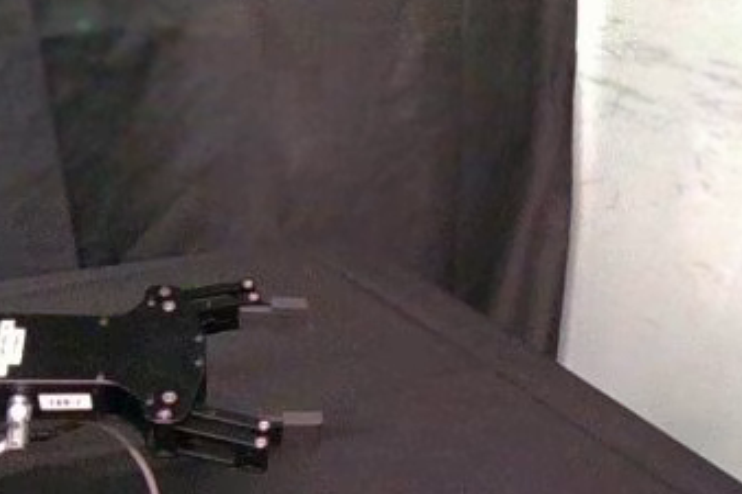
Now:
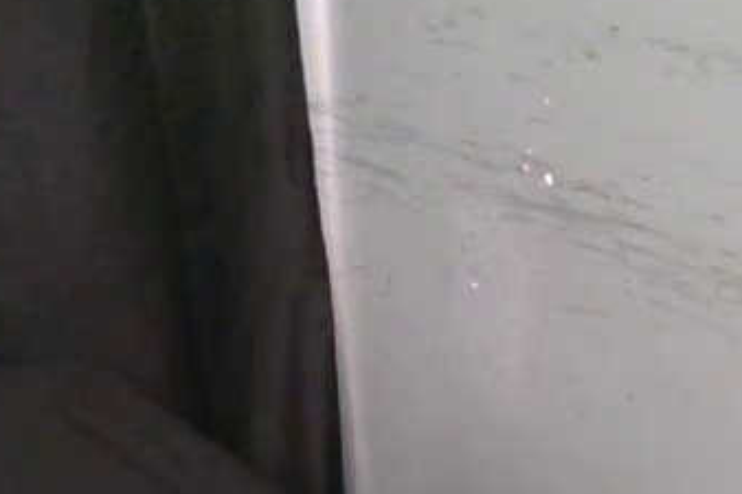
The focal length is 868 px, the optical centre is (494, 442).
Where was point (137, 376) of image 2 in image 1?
[392, 260]
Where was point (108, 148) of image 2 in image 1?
[399, 52]
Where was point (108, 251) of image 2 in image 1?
[386, 145]
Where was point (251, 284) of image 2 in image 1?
[496, 187]
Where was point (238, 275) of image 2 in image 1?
[486, 178]
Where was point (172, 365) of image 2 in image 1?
[422, 254]
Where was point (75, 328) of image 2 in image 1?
[351, 211]
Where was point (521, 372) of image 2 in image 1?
out of view
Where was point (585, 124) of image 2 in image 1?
out of view
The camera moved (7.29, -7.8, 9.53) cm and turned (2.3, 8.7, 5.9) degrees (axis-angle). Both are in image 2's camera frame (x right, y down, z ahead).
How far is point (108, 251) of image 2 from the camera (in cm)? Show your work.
In image 1: (386, 145)
Lens distortion: small
Without the rotation = (386, 145) rotated by (-2.3, -8.7, -5.9) degrees = (222, 194)
Parallax in x = 222 − 108 = 114 px
Pixels from centre = 222 − 494 = -272 px
Depth = (focal length × move right − pixels from centre × move ahead) ÷ parallax = (868 × 7.29 − (-272) × 9.53) ÷ 114 = (6327.72 − (-2592.16)) ÷ 114 = 8919.88 ÷ 114 = 78.2 cm
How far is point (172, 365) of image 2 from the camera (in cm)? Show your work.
In image 1: (422, 254)
Lens distortion: small
Without the rotation = (422, 254) rotated by (-2.3, -8.7, -5.9) degrees = (270, 301)
Parallax in x = 270 − 172 = 98 px
Pixels from centre = 270 − 494 = -224 px
Depth = (focal length × move right − pixels from centre × move ahead) ÷ parallax = (868 × 7.29 − (-224) × 9.53) ÷ 98 = (6327.72 − (-2134.72)) ÷ 98 = 8462.44 ÷ 98 = 86.4 cm
